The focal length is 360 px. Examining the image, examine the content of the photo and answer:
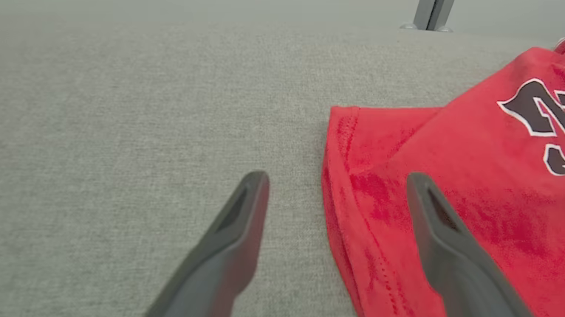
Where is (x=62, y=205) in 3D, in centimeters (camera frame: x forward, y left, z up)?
(18.5, 10.0, -2.2)

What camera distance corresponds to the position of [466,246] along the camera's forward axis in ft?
0.231

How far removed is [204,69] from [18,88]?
11.3cm

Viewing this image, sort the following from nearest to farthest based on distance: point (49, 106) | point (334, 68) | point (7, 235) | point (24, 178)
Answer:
point (7, 235), point (24, 178), point (49, 106), point (334, 68)

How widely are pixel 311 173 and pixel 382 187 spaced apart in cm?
4.0

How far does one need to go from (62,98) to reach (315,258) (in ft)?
0.618

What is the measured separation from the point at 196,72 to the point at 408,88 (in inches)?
5.91

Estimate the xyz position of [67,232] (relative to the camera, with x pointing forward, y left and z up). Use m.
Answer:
(0.175, 0.093, -0.033)

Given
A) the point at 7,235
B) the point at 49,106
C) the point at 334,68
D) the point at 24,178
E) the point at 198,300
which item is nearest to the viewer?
the point at 198,300

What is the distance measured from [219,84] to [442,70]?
6.69 inches

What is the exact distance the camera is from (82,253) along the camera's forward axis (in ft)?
0.550

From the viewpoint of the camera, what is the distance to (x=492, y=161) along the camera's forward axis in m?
0.171

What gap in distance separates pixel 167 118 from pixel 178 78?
44 millimetres

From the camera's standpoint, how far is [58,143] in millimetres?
215

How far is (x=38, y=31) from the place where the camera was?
318mm

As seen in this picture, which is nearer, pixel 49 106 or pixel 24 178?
pixel 24 178

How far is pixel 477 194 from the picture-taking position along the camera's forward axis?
16.3cm

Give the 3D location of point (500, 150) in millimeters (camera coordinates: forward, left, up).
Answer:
(179, -117, 4)

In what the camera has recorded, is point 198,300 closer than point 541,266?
Yes

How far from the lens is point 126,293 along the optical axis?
15.5 centimetres

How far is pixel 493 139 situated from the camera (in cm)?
18.5

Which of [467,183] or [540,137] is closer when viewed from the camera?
[467,183]

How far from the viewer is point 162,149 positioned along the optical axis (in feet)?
0.689
